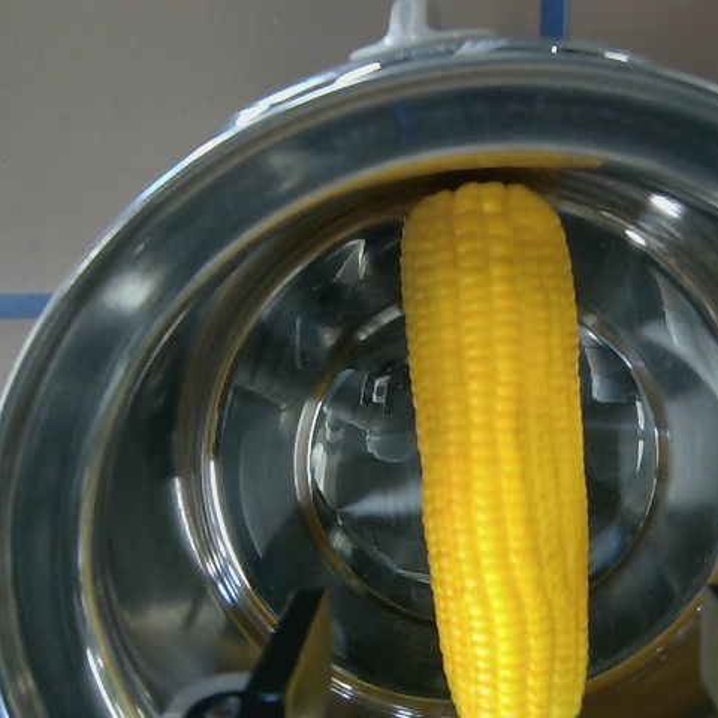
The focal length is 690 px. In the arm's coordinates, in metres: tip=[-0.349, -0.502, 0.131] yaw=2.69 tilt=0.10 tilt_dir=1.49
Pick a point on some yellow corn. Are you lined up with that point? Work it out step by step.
Yellow corn: pixel (485, 258)
Spot straight below the gripper: (501, 564)
Offset right in the picture ≈ -0.004 m
Offset up in the picture ≈ 0.079 m
Picture right, in the arm's axes = (cos(yaw), sin(yaw)) = (cos(2.69), sin(2.69)) = (-0.900, 0.436)
Picture up, in the arm's axes = (-sin(yaw), cos(yaw)) = (-0.436, -0.900)
Move = offset right × picture right + offset up × picture up = -0.004 × (-0.900, 0.436) + 0.079 × (-0.436, -0.900) = (-0.031, -0.073) m
Goal = tip + move = (-0.349, -0.502) + (-0.031, -0.073) = (-0.380, -0.575) m
Length of the move = √((-0.031)² + (-0.073)²) = 0.079 m
Lined up (within 0.02 m)? 0.079 ≥ 0.02, so no
